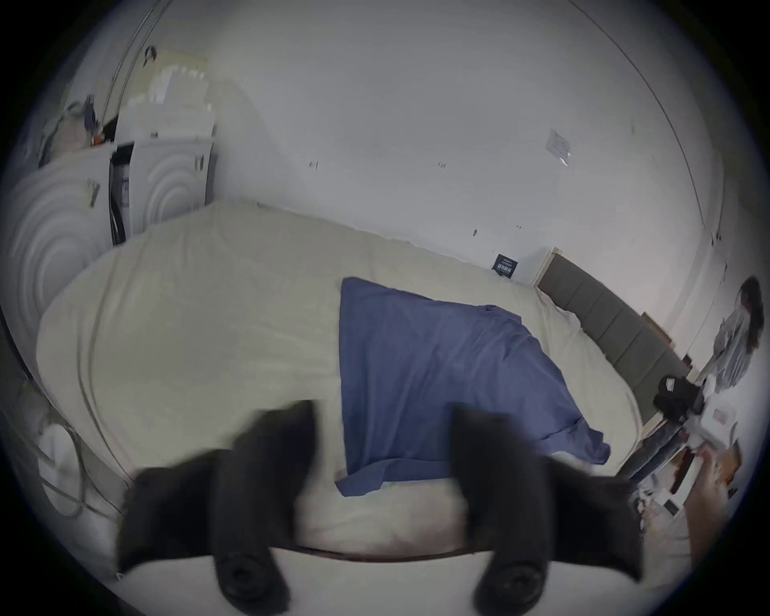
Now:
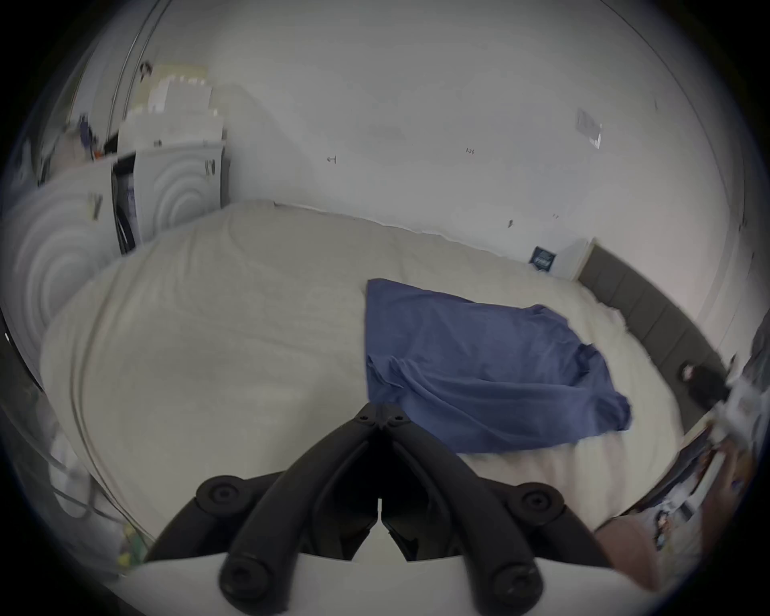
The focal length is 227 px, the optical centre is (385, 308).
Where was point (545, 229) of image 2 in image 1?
[508, 238]
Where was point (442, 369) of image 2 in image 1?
[401, 350]
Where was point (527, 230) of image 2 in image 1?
[491, 239]
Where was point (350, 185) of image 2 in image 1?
[329, 190]
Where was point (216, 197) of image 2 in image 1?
[202, 194]
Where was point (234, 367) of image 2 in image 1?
[236, 344]
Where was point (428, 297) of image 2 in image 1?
[393, 295]
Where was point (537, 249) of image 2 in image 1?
[499, 257]
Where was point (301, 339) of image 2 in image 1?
[289, 324]
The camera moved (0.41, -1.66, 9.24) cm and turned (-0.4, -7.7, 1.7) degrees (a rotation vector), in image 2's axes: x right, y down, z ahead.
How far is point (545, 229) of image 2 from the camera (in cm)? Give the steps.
Same point in image 1: (508, 238)
Lens distortion: too large to triangulate
Estimated depth: about 105.1 cm
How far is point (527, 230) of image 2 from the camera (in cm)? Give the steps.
Same point in image 1: (491, 239)
Lens distortion: too large to triangulate
Estimated depth: about 107.0 cm
